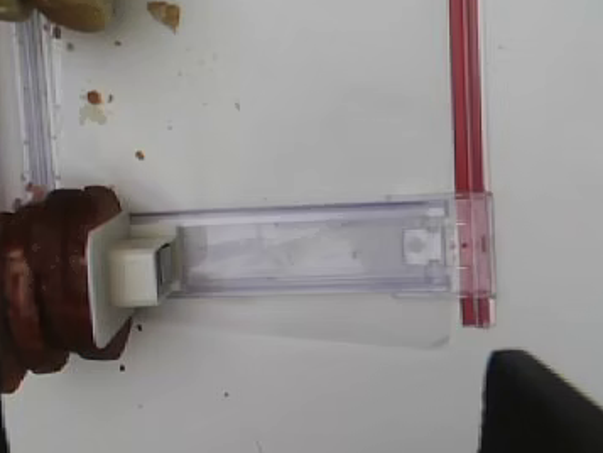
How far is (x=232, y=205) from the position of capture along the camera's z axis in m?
0.313

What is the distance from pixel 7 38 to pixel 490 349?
21.8cm

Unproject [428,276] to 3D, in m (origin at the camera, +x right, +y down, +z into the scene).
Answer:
(0.047, 0.018, 0.311)

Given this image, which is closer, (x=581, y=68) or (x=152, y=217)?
(x=581, y=68)

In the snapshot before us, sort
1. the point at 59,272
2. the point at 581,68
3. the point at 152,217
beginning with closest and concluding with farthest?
the point at 59,272, the point at 581,68, the point at 152,217

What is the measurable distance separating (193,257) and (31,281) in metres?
0.070

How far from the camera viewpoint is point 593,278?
0.306 metres

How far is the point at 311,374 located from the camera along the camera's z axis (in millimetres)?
322

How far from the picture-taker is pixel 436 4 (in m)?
0.295

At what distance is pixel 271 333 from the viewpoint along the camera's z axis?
32.1cm

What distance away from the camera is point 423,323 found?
314 millimetres

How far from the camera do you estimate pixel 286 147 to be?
30.8 centimetres

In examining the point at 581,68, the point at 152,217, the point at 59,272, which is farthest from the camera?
the point at 152,217

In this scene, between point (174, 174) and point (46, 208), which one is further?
point (174, 174)

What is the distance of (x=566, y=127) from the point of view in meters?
0.298

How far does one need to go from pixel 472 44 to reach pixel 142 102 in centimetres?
12.3

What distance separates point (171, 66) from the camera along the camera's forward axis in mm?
308

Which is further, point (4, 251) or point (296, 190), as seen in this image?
point (296, 190)

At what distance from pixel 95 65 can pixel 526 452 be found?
0.813ft

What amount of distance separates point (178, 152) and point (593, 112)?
0.494 feet

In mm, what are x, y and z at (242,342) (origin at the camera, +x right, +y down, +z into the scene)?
(-23, 45, 322)

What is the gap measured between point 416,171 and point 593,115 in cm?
6.3

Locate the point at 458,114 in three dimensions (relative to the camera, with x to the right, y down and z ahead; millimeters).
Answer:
(56, -41, 301)
